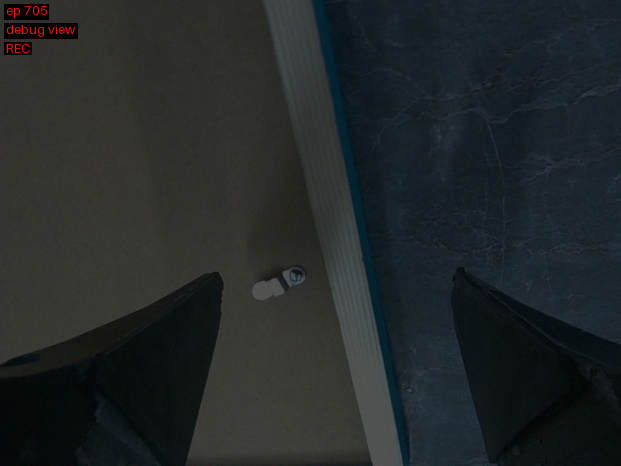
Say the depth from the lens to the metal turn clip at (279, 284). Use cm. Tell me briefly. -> Around 17.3 centimeters.
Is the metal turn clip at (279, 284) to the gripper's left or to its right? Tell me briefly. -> Left, I think.
